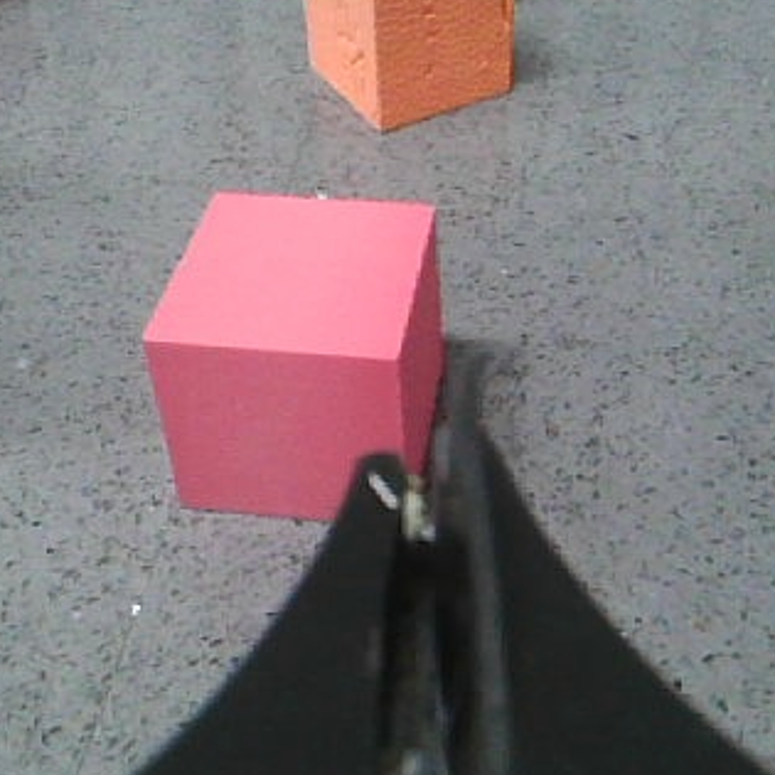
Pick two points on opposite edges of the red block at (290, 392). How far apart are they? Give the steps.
Physical size: about 8.2 cm
Opposite edges: (283, 516), (301, 199)
Size in pixels = sqrt((301 - 283)^2 + (516 - 199)^2) = 318 px
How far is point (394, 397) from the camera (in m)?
0.28
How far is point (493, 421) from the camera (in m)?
0.34
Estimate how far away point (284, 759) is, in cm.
6.8
